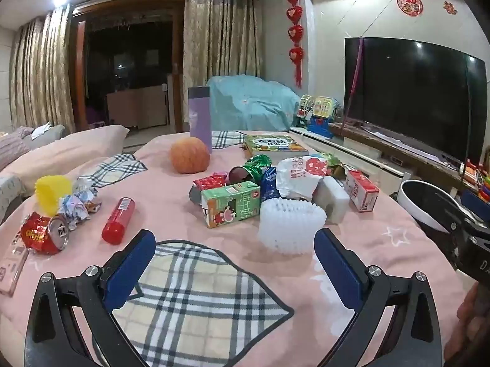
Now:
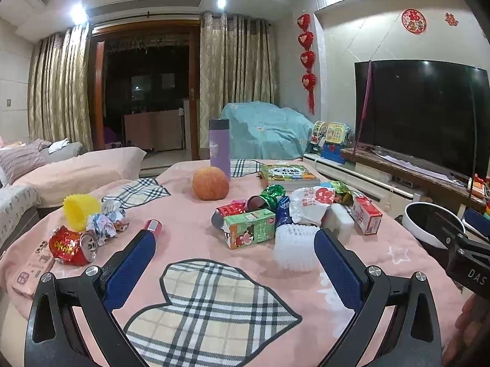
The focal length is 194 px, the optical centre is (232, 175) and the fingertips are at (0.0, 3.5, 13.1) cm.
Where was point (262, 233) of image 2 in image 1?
[245, 209]
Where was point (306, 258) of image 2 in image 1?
[297, 239]
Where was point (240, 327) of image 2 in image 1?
[222, 323]
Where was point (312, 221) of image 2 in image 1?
[302, 196]
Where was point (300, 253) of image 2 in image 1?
[289, 233]
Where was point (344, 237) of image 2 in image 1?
[339, 215]
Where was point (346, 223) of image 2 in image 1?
[340, 198]
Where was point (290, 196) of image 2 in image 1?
[277, 168]
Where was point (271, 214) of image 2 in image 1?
[255, 187]
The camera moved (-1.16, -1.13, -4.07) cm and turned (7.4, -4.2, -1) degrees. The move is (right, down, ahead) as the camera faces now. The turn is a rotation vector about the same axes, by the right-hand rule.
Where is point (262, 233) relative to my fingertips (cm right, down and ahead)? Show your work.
Match in image 1: (245, 209)
Lens distortion: small
Without the rotation = (245, 209) rotated by (-7.4, 4.2, 1) degrees = (259, 236)
Disparity in x = 259 - 262 = -3 px, too small to triangulate
Depth: about 31.9 cm
Right of the camera: about 5.1 cm
Down from the camera: about 10.1 cm
From the fingertips = (right, down, depth) - fingertips = (5.1, 10.1, 31.9) - (0.0, 3.5, 13.1) = (5.1, 6.6, 18.8) cm
Between the fingers? no
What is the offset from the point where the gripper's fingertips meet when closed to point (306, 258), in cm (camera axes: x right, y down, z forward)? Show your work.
Match in image 1: (297, 239)
Lens distortion: too large to triangulate
Depth: about 22.9 cm
Right of the camera: about 9.9 cm
Down from the camera: about 11.2 cm
From the fingertips = (right, down, depth) - fingertips = (9.9, 11.2, 22.9) - (0.0, 3.5, 13.1) = (9.9, 7.7, 9.8) cm
Between the fingers? no
